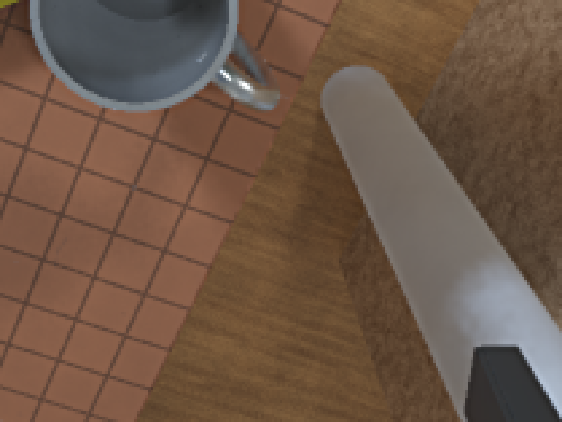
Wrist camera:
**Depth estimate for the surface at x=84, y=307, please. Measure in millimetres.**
451

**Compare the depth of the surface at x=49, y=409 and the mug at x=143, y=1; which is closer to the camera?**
mug at x=143, y=1

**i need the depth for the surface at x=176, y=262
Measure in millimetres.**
444

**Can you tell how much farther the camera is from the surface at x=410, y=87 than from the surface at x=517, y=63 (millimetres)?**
183

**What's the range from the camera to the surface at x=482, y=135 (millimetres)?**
971

